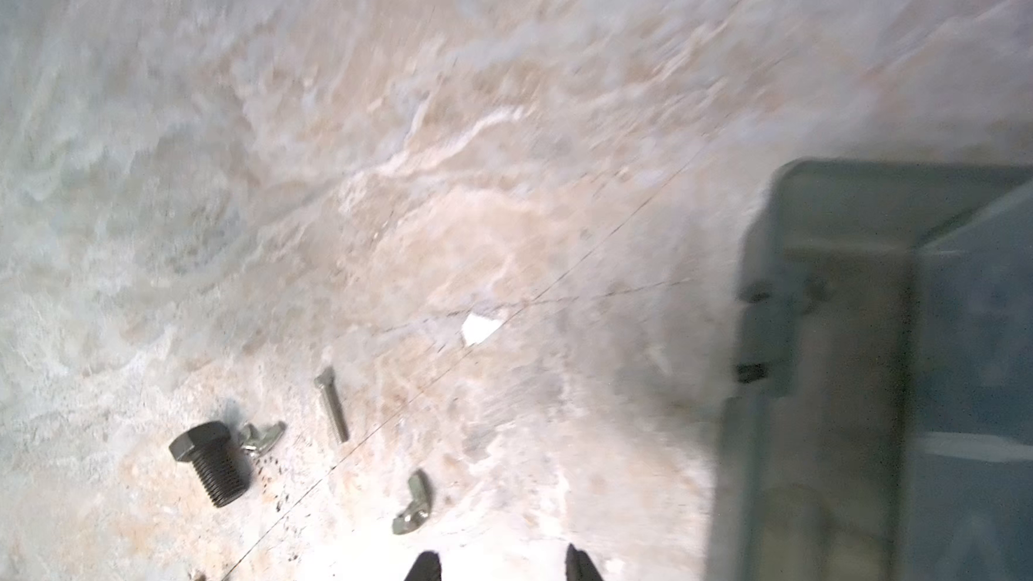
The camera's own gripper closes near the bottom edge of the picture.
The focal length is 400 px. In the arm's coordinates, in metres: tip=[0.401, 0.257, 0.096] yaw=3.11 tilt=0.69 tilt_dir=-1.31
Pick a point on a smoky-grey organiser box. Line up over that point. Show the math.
Smoky-grey organiser box: pixel (823, 427)
Going straight down, the gripper lands at: (536, 507)
Offset right in the picture ≈ 0.116 m
Offset up in the picture ≈ 0.036 m
Picture right, in the arm's axes = (cos(yaw), sin(yaw)) = (cos(3.11), sin(3.11)) = (-1.000, 0.032)
Picture up, in the arm's axes = (-sin(yaw), cos(yaw)) = (-0.032, -1.000)
Move = offset right × picture right + offset up × picture up = 0.116 × (-1.000, 0.032) + 0.036 × (-0.032, -1.000) = (-0.117, -0.032) m
New position = tip + move = (0.401, 0.257) + (-0.117, -0.032) = (0.284, 0.225) m
Length of the move = √((-0.117)² + (-0.032)²) = 0.121 m
Lined up before the move (within 0.02 m)? 0.121 ≥ 0.02, so no
